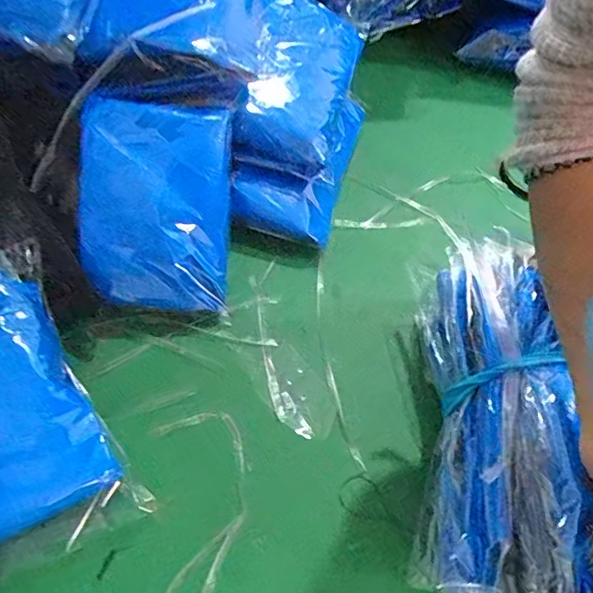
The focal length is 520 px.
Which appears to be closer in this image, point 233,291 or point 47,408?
point 47,408

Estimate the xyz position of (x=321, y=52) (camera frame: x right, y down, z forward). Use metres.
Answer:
(0.033, -0.315, 0.667)

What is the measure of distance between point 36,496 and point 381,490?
32.0cm

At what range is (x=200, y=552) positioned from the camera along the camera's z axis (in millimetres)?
477

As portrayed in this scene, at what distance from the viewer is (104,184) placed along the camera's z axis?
53.4 centimetres

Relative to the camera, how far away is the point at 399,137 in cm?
86.4

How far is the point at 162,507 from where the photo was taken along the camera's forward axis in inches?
19.23

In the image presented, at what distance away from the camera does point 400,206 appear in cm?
69.7

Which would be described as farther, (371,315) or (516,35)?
(516,35)

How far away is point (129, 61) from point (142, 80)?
22mm

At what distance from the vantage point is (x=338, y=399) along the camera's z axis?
22.14 inches

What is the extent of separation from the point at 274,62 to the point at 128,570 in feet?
1.869

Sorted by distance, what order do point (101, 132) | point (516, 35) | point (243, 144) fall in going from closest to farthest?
point (101, 132), point (243, 144), point (516, 35)

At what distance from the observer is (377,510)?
19.84 inches

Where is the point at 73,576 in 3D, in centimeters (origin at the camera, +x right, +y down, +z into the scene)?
(-19.9, 24.9, 46.0)

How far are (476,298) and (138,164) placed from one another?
0.370 meters

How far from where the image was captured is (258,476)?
0.517 metres

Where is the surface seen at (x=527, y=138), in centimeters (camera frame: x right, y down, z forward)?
(13.5, -9.2, 30.1)

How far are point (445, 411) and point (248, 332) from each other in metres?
0.236

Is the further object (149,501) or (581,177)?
(149,501)

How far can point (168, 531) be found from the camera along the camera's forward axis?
0.480 m

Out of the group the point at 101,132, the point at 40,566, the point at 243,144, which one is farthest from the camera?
the point at 243,144

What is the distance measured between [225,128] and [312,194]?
0.134 meters
